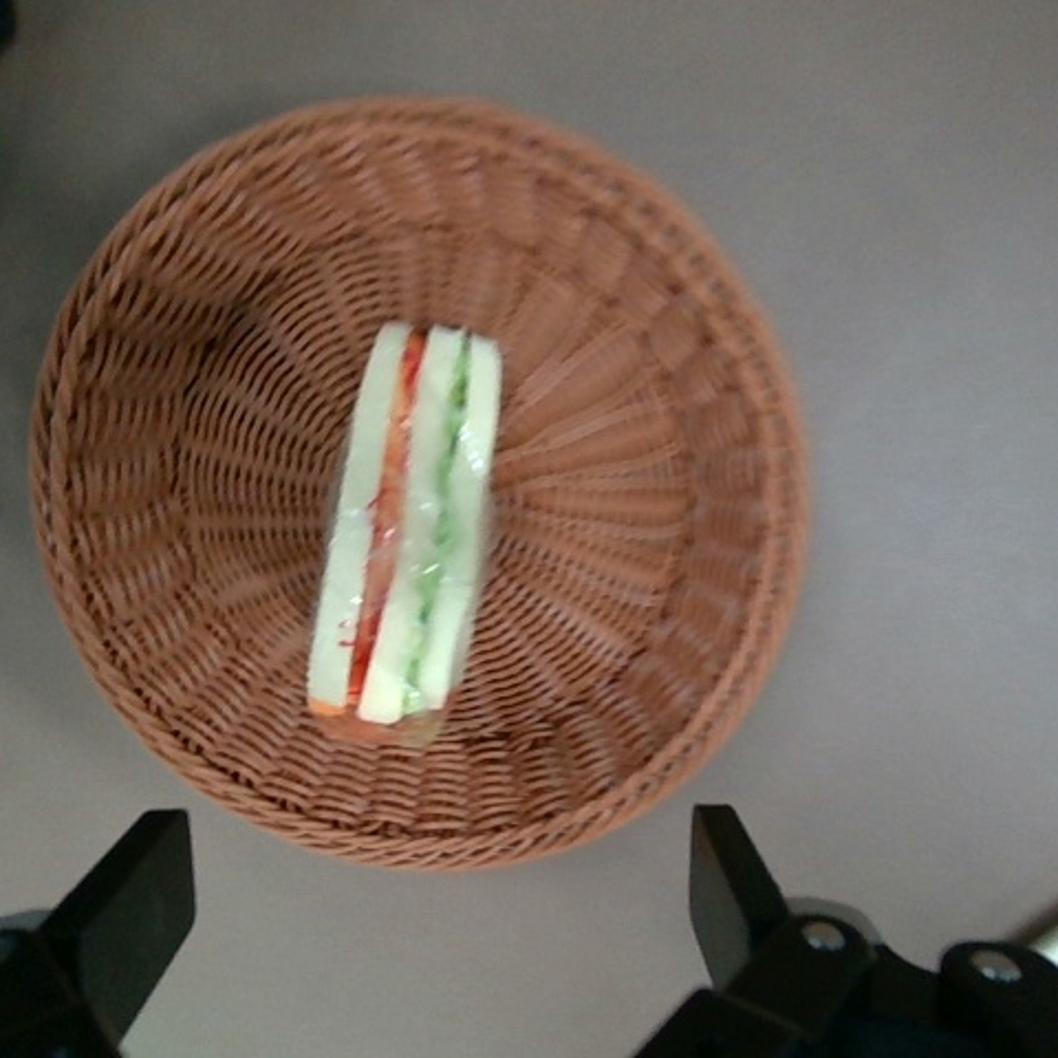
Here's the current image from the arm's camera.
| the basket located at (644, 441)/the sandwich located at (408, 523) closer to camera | sandwich |
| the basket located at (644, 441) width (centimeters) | 28.8 |
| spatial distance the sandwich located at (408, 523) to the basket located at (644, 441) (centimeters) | 11.0 |
